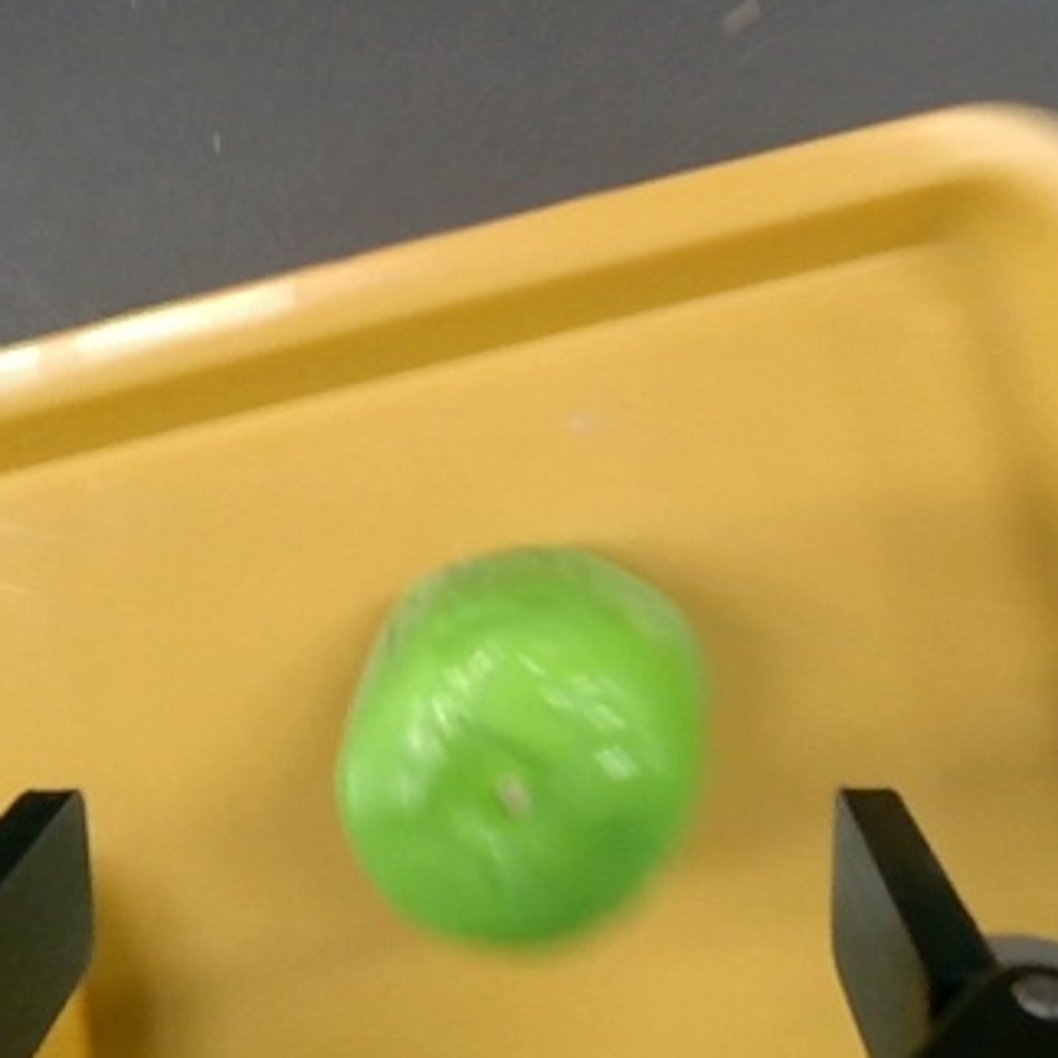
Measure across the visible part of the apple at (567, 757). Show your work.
True size ≈ 6.2 cm
Edge pixels: (351, 703), (695, 789)
Size in the image = √((695 - 351)² + (789 - 703)²) = 355 px
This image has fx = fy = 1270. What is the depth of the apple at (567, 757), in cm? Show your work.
Depth = focal length × true size / size in the image = 1270 × 6.2 / 355 = 22.2 cm
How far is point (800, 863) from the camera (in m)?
0.280
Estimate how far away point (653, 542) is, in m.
0.282
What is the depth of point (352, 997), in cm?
28.3
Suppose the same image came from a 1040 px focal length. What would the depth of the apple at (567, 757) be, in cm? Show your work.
Depth = focal length × true size / size in the image = 1040 × 6.2 / 355 = 18.2 cm
